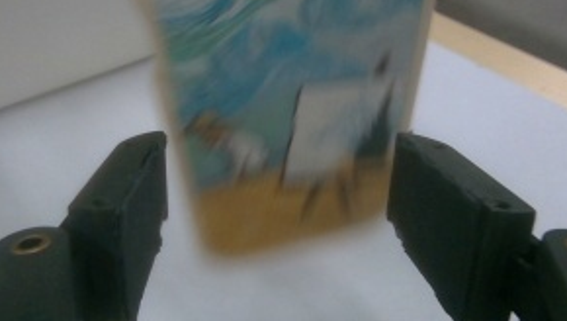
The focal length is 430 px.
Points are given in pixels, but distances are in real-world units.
The vector from the spot at (474, 257) to the spot at (413, 151) has a length of 2.6 centimeters.
The vector from the spot at (114, 239) to the spot at (116, 102) has a length of 24.0 centimeters.
The vector from the spot at (462, 98) to the spot at (450, 89) has a length of 1.3 centimeters.
Of the spot at (413, 151) and the spot at (116, 102), the camera is closer to the spot at (413, 151).
In camera coordinates, the spot at (462, 98) has a depth of 32.9 centimeters.
In the depth comparison of the spot at (450, 89) and the spot at (114, 239), the closer one is the spot at (114, 239).
